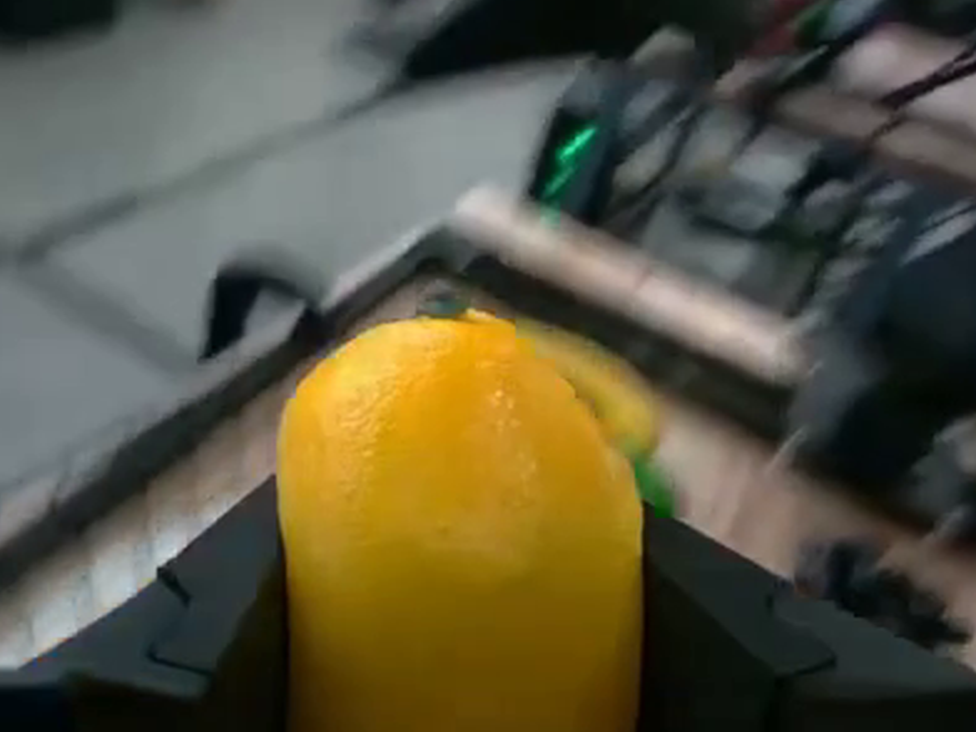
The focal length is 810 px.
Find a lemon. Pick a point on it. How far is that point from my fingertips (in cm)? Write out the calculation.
Where the fingertips would meet: pixel (455, 517), depth ≈ 11.0 cm
Lemon: pixel (456, 489), depth ≈ 7.9 cm
Ahead = object depth - fingertip depth = 7.9 - 11.0 = -3.1 cm
Right of the fingertips ≈ -0.3 cm
Down from the fingertips ≈ -0.8 cm
Distance = √(ahead² + right² + down²) = √((-3.1)² + (-0.3)² + (-0.8)²) = 3.2 cm
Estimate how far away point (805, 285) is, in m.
2.468
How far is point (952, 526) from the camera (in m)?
0.526
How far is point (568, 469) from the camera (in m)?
0.083
